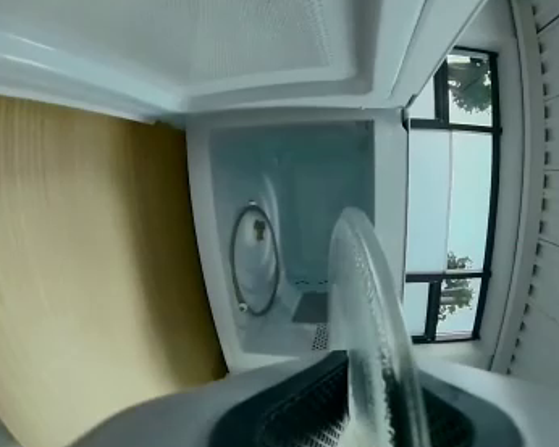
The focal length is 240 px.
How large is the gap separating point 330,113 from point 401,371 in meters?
0.220

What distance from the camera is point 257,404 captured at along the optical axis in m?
0.066

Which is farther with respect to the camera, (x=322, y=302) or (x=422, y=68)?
(x=322, y=302)

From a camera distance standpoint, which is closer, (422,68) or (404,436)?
(404,436)

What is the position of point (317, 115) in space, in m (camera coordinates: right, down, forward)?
(0.033, -0.105, 0.225)

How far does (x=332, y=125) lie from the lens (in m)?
0.251

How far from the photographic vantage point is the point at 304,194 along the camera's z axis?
0.484m

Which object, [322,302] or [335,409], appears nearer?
[335,409]

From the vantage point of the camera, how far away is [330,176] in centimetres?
46.3

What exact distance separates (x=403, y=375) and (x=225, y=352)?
30.4 centimetres

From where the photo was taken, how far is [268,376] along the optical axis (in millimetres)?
81

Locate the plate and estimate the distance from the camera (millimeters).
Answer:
(375, 376), 81 millimeters

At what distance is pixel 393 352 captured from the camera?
0.078 metres

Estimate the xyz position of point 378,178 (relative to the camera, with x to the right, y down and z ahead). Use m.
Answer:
(0.096, -0.046, 0.226)

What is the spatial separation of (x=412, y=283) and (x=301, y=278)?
240.3 cm

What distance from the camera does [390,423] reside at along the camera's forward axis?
6.8 cm

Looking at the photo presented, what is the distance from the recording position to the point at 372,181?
0.235 meters

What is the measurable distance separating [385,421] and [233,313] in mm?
257
